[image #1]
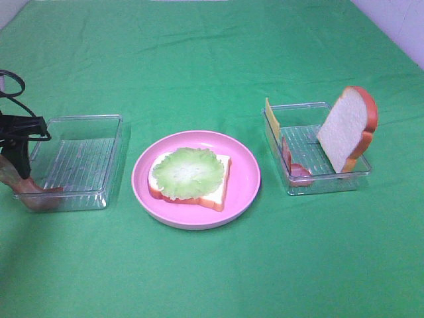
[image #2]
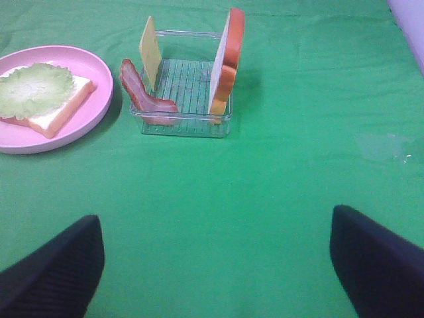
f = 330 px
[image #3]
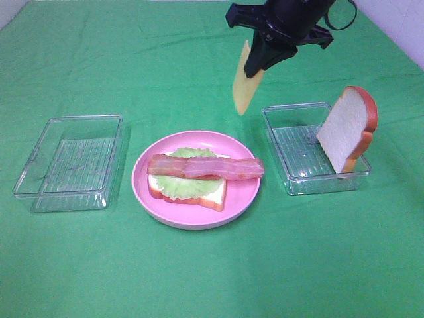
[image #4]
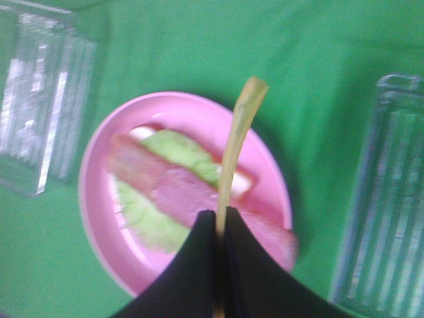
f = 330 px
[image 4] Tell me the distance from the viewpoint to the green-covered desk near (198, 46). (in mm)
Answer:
323
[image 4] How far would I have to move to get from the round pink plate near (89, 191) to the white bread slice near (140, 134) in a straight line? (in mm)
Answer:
83
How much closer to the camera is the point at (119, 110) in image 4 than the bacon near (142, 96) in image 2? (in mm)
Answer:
136
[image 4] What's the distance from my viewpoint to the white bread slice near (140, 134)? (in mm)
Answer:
317
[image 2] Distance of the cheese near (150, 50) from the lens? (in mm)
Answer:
514
